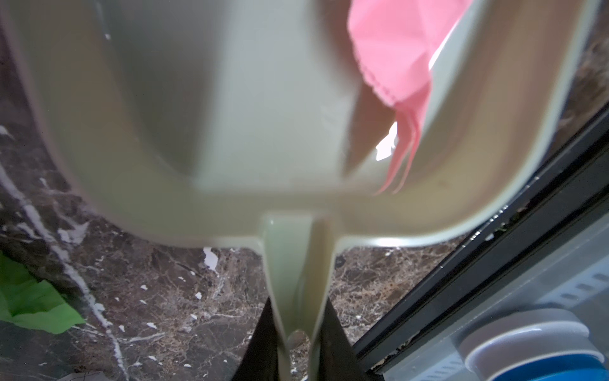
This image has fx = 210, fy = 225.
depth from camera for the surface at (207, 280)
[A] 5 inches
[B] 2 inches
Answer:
A
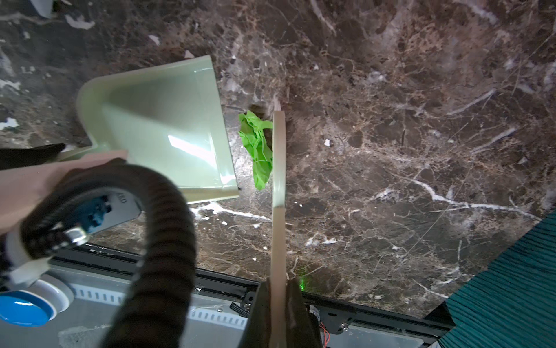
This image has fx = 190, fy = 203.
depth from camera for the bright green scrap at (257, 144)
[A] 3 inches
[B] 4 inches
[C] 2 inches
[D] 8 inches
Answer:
D
